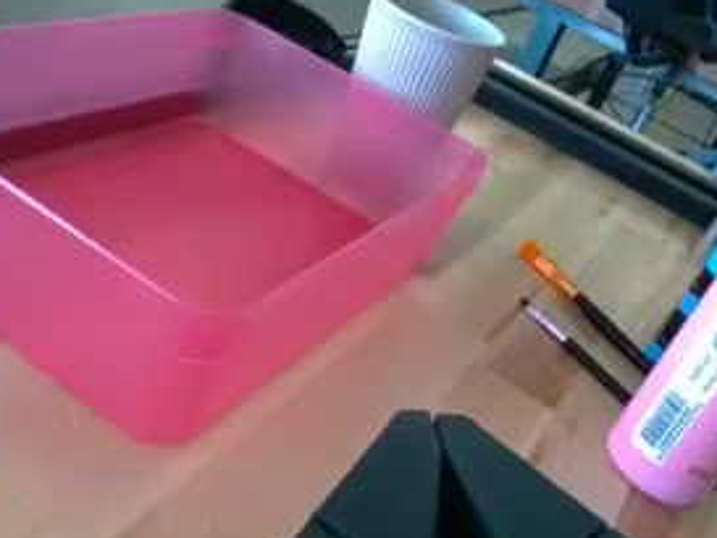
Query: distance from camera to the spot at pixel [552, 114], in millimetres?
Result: About 767 mm
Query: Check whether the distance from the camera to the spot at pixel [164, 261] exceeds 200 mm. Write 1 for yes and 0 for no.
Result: 1
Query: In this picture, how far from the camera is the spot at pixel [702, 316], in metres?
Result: About 0.348 m
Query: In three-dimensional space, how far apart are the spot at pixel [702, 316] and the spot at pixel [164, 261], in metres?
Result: About 0.233 m
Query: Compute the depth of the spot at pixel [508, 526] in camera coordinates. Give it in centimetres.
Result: About 7.3 cm
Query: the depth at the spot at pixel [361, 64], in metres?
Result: About 0.503 m
